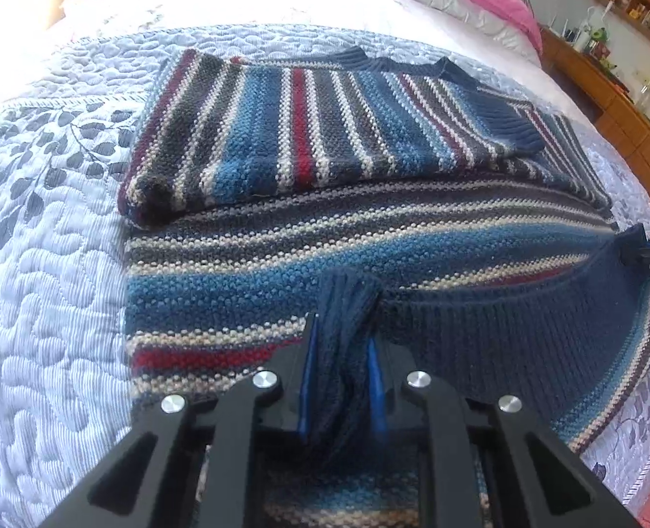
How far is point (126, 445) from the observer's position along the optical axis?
0.050 meters

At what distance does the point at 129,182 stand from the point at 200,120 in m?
0.069

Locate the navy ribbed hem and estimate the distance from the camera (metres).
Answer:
(510,335), 0.141 metres

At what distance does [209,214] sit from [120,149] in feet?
0.349

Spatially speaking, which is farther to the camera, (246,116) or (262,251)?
(246,116)

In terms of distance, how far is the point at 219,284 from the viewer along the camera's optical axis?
0.148 meters

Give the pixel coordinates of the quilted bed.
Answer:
(46, 272)

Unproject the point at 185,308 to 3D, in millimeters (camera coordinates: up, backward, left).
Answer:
(-22, -136, 69)

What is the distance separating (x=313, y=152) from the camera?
19.1 cm

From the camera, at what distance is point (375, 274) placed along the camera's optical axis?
0.162 meters

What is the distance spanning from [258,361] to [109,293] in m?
0.091

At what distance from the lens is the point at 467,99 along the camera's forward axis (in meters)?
0.266

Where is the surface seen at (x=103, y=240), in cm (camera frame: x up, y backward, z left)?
(1.3, -14.6, 13.5)

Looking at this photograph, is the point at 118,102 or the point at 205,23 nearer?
the point at 118,102

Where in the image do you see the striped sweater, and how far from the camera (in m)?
(339, 203), 0.186 m

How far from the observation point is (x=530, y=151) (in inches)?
9.99

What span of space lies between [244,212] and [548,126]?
0.425m

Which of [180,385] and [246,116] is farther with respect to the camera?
[246,116]

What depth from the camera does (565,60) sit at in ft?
3.915

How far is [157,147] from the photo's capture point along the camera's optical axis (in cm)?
16.6
